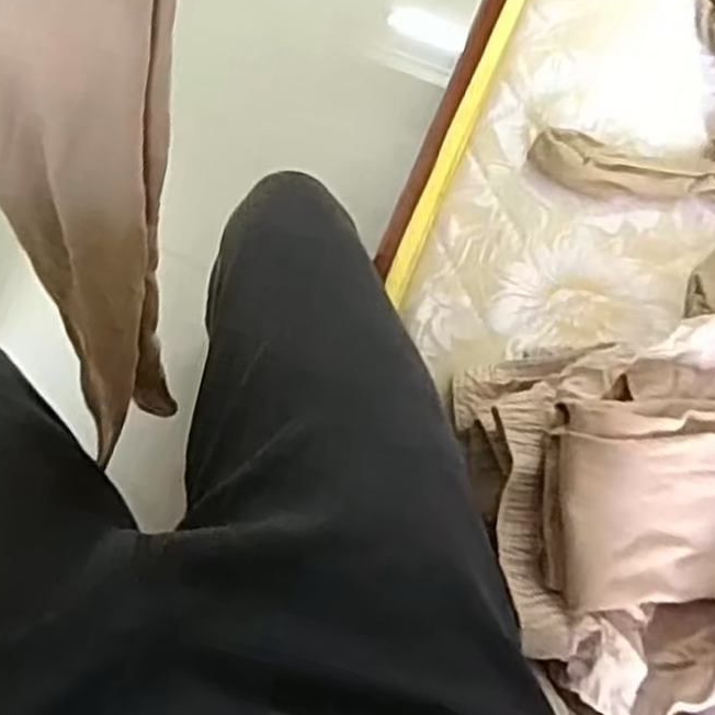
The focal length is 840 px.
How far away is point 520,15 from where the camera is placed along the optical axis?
69.2 cm

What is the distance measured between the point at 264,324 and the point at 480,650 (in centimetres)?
22.2

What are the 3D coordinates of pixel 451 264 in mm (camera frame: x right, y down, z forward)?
(65, -71, 632)

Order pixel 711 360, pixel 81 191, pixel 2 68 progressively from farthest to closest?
pixel 711 360 > pixel 81 191 > pixel 2 68

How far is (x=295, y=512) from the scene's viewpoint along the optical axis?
0.49 meters

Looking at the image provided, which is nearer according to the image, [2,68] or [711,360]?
[2,68]

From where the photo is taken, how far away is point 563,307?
62.6 centimetres

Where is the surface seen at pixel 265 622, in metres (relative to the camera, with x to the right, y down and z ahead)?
(-0.052, 0.138, 0.465)

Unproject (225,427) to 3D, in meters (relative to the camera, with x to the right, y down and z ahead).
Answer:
(-0.086, 0.042, 0.534)

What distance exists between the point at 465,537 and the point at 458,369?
130 mm

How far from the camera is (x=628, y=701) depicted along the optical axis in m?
0.51

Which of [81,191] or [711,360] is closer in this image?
[81,191]

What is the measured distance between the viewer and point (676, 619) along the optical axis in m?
0.54

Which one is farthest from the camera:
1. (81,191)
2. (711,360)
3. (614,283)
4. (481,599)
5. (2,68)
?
(614,283)

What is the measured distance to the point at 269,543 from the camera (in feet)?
1.59

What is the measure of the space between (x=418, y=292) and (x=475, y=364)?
0.07m

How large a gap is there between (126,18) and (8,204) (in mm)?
177

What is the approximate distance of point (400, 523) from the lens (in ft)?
1.64

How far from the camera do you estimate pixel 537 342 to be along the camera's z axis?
61.6 cm

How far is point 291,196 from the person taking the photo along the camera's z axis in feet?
1.92

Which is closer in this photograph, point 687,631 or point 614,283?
point 687,631

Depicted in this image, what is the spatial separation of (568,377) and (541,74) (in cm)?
25.5

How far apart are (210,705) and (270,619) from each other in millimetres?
51
